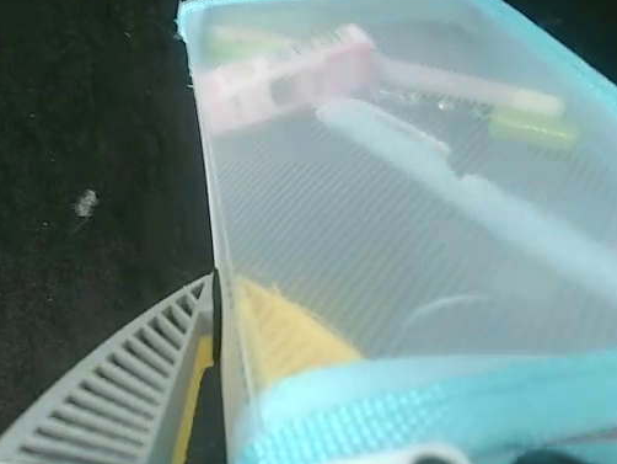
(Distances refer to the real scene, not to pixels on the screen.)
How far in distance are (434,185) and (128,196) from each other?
0.127 m

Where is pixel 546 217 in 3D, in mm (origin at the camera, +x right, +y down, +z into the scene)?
(85, -5, 206)

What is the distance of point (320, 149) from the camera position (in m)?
0.211

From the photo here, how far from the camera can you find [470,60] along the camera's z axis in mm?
218

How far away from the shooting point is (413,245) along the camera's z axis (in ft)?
0.638

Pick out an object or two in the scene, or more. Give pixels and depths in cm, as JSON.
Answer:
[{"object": "pouch", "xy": [413, 257], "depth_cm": 19.2}, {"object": "pale blue pen", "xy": [476, 203], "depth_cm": 20.8}, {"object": "pink eraser", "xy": [288, 73], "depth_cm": 20.9}]

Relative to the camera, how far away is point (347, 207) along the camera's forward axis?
20.0 cm

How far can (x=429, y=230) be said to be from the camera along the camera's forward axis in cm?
19.8

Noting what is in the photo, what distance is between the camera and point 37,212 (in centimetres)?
23.4

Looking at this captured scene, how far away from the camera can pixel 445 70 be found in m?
0.218

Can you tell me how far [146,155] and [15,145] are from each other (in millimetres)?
54

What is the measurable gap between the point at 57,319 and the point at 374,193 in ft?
0.495

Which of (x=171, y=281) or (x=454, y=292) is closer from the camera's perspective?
(x=454, y=292)

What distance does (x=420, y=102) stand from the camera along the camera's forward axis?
0.219m

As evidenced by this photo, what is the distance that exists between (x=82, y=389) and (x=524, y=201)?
0.551 ft

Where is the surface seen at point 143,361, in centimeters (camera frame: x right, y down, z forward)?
(-3.1, 2.4, 10.3)
